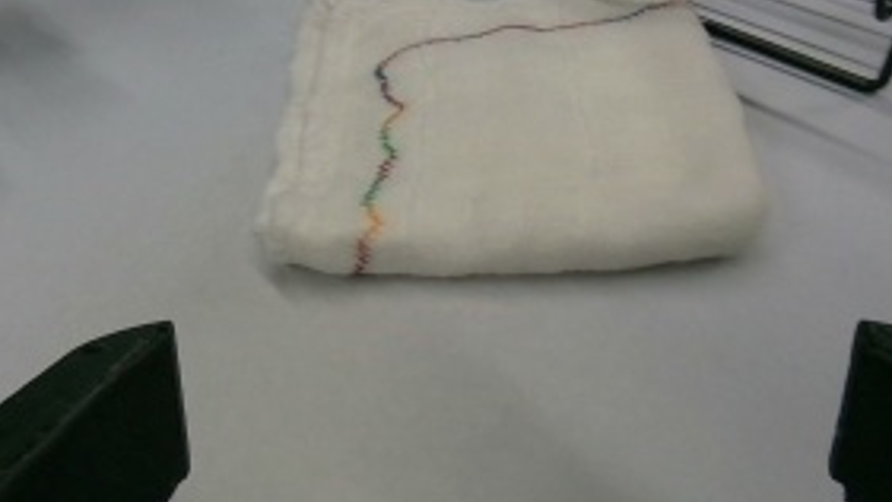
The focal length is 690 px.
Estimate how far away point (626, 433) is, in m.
0.162
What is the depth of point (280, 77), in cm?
27.7
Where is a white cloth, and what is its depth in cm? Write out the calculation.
Position in the image: (512, 141)
Opposite edges: (280, 144), (740, 111)
Size in pixels = √((740 - 280)² + (144 - 111)²) = 461 px
Actual size ≈ 14.3 cm
Distance from the camera = focal length × actual size / size in pixels = 690 × 14.3 / 461 = 21.4 cm
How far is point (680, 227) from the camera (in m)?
0.183
